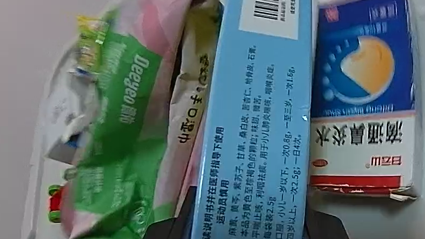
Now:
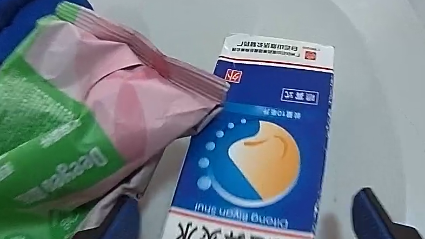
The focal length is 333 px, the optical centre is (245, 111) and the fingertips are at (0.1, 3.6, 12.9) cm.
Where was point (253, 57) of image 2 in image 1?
out of view
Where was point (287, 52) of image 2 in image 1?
out of view
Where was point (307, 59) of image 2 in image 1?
out of view
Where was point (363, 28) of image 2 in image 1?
out of view
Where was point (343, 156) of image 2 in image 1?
out of view
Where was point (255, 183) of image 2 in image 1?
[363, 84]
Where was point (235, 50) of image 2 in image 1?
out of view
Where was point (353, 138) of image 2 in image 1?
out of view
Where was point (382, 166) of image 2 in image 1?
out of view
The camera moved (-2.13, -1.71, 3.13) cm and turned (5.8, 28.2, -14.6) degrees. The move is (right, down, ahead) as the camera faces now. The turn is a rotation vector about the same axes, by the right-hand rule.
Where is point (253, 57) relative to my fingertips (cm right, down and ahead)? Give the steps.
Match in image 1: out of view, so can't triangulate
Depth by eye ≈ 14.0 cm
Right of the camera = (x − centre x) × depth / focal length = (253 − 245) × 14.0 / 333 = 0.3 cm
Down from the camera = (y − centre y) × depth / focal length = (57 − 111) × 14.0 / 333 = -2.3 cm
Offset = (right, down, depth) − fingertips = (0.3, -2.3, 14.0) − (0.1, 3.6, 12.9) = (0.2, -5.9, 1.1) cm
Between the fingers? no
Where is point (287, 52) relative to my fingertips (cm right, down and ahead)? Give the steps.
Match in image 1: out of view, so can't triangulate
Depth by eye ≈ 14.1 cm
Right of the camera = (x − centre x) × depth / focal length = (287 − 245) × 14.1 / 333 = 1.8 cm
Down from the camera = (y − centre y) × depth / focal length = (52 − 111) × 14.1 / 333 = -2.5 cm
Offset = (right, down, depth) − fingertips = (1.8, -2.5, 14.1) − (0.1, 3.6, 12.9) = (1.7, -6.1, 1.2) cm
Between the fingers? no
